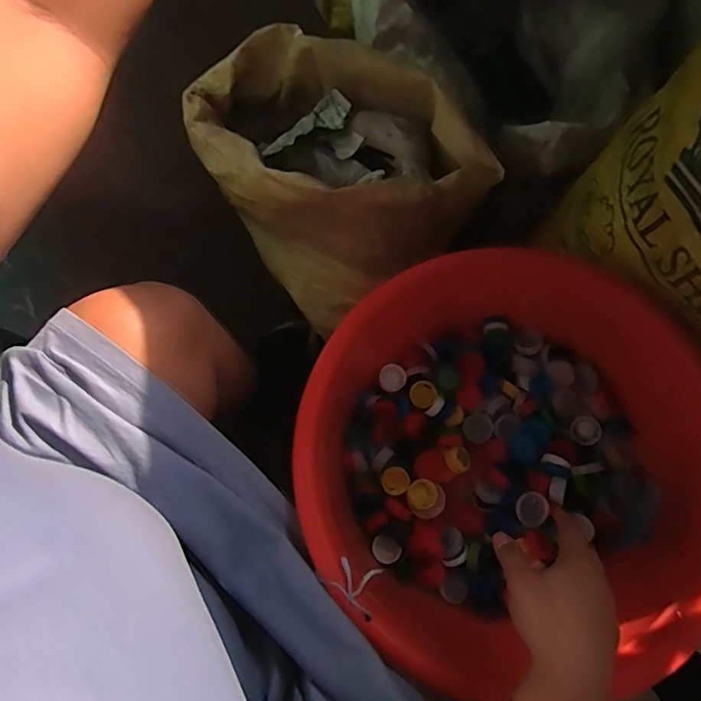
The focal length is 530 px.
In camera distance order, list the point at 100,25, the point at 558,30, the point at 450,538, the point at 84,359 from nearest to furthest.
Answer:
1. the point at 100,25
2. the point at 84,359
3. the point at 450,538
4. the point at 558,30

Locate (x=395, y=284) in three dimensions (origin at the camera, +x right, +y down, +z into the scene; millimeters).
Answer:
(43, -63, 512)

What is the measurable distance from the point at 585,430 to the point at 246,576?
0.386 metres

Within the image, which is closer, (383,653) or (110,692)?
(110,692)

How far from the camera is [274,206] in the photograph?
2.113ft

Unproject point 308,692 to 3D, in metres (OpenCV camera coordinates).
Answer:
(-0.033, 0.273, 0.427)

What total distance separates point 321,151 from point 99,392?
0.436 m

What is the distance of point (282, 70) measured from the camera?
2.410ft

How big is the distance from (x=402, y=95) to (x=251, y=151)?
19.9 cm

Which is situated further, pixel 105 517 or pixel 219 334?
pixel 219 334

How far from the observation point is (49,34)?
0.860ft

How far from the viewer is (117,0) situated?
0.915 ft

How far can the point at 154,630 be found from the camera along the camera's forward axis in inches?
10.64

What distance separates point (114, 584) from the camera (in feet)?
0.848

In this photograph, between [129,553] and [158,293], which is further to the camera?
[158,293]

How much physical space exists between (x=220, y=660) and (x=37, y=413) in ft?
0.736

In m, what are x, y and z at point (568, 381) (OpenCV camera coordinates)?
(0.240, 0.034, 0.588)

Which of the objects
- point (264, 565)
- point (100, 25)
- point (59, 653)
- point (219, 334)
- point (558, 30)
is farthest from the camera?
point (558, 30)

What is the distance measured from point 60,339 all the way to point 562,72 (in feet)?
2.594

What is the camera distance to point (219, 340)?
502 mm

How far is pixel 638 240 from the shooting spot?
0.510 metres

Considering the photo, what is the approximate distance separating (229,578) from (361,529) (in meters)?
0.159

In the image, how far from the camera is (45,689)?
0.658ft
